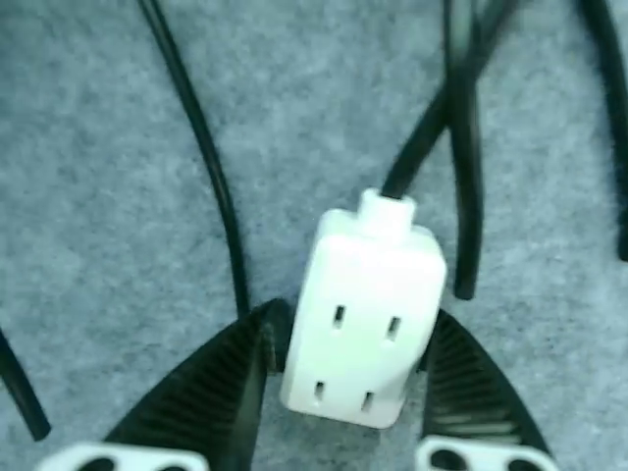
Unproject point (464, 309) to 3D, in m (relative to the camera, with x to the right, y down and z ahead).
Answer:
(0.045, 0.024, 0.142)

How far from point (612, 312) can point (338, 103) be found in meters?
0.108

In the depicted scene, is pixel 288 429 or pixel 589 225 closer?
pixel 589 225

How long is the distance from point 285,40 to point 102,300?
4.04 inches

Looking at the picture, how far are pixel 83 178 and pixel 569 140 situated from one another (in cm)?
14.1

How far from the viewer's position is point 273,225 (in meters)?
0.137

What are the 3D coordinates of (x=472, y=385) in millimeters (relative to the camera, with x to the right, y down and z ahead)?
(31, 31, 92)

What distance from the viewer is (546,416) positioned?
15.6 centimetres

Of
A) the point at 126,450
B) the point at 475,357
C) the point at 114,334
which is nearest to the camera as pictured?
the point at 126,450

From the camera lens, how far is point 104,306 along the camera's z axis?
150mm

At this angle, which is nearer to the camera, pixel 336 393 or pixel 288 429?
pixel 336 393

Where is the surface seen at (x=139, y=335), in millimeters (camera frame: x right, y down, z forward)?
(-64, 34, 154)

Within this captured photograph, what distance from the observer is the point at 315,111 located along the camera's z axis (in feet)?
0.408

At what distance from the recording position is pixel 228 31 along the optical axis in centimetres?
11.8

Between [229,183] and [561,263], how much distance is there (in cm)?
10.4

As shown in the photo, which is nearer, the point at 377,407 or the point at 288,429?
the point at 377,407

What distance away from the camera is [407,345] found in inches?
4.12

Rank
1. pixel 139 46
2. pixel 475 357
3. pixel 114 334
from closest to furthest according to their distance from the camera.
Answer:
1. pixel 475 357
2. pixel 139 46
3. pixel 114 334

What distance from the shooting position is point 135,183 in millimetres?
134

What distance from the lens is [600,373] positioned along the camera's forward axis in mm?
149

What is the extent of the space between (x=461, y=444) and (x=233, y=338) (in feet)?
0.180

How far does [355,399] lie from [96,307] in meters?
0.095

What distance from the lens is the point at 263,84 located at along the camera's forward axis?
122mm
